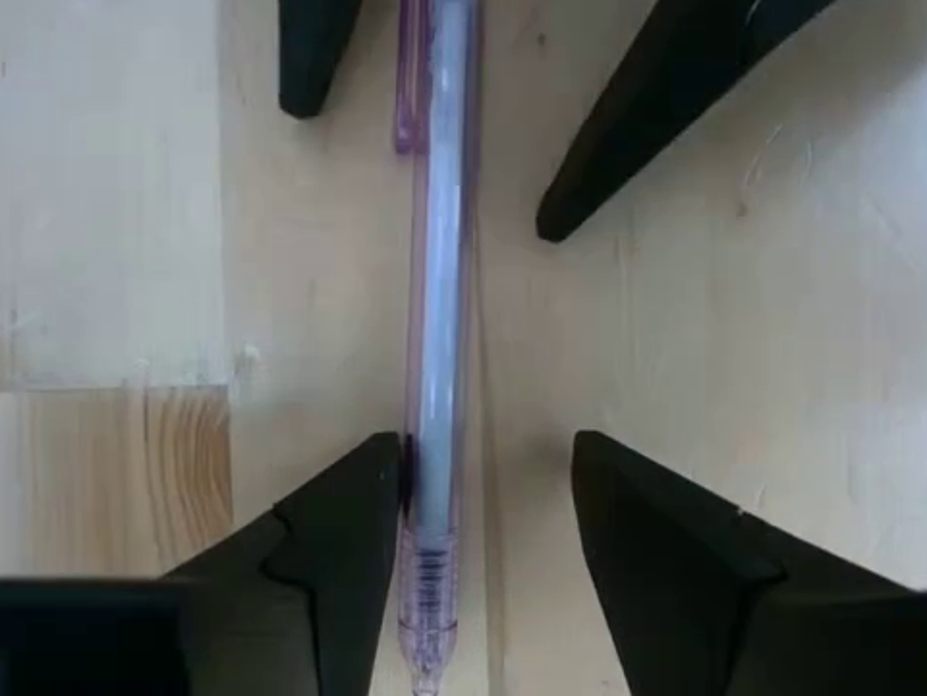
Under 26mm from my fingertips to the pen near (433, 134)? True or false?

false

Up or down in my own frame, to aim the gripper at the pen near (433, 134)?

up

